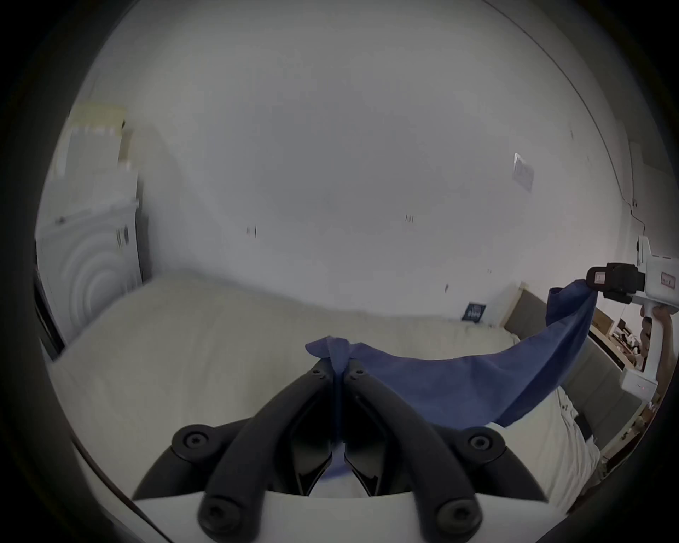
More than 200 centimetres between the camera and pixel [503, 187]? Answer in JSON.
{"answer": false}
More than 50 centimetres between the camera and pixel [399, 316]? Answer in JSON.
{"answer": true}
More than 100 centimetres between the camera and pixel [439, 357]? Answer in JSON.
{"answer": false}
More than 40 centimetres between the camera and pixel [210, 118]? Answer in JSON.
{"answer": true}
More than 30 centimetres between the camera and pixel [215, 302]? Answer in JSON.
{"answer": true}
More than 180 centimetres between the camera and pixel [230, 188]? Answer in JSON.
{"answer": false}
